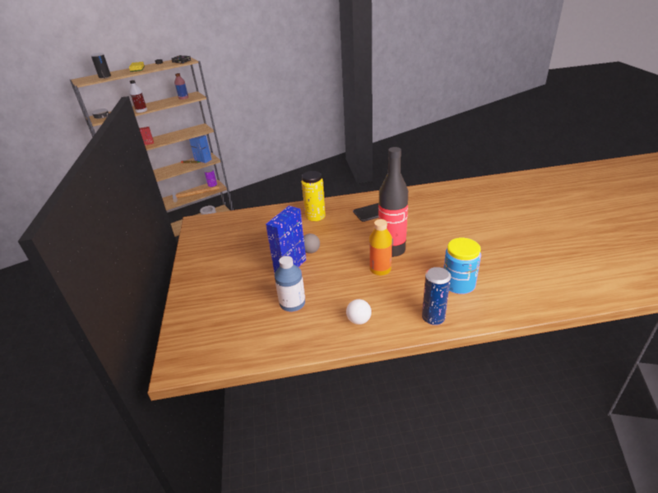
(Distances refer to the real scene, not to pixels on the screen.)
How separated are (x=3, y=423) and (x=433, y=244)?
6.620 ft

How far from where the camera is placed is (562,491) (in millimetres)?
1569

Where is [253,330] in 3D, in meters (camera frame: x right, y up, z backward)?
(-0.175, -0.197, -1.027)

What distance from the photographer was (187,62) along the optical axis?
260.7 centimetres

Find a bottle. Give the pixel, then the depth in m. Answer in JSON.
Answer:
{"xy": [395, 203], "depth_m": 1.117}

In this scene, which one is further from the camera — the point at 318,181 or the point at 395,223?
the point at 318,181

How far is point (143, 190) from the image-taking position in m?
1.237

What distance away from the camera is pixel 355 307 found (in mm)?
991

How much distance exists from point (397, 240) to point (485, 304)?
0.280m

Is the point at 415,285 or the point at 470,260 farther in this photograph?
the point at 415,285

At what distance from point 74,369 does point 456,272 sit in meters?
1.986

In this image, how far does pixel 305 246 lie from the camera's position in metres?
1.221

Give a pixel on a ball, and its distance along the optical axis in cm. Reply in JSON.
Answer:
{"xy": [311, 243], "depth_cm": 121.8}

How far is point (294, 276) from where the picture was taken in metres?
1.019

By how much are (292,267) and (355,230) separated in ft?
1.206

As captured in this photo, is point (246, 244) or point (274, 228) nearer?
point (274, 228)

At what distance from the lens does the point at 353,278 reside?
1157mm

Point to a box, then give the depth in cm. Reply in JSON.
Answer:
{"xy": [286, 237], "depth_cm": 111.5}

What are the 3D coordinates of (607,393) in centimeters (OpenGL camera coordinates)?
(118.4, -62.4, -187.4)

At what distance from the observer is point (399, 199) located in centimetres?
111.2
